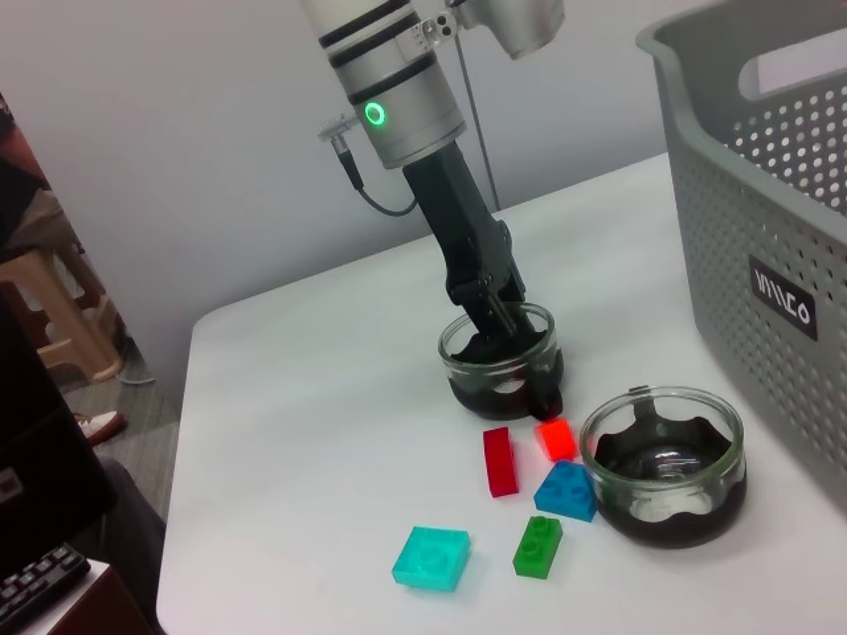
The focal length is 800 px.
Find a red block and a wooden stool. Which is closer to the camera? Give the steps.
Red block: at (495, 439), depth ≈ 47.4 cm
Wooden stool: at (86, 347), depth ≈ 203.6 cm
Compare the depths: 47.4 < 203.6
Answer: red block
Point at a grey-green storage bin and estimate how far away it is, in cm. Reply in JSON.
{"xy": [792, 307], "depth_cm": 35.2}
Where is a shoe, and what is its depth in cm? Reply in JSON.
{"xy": [98, 429], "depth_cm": 182.5}
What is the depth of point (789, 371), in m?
0.377
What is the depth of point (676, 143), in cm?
44.3
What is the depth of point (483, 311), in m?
0.492
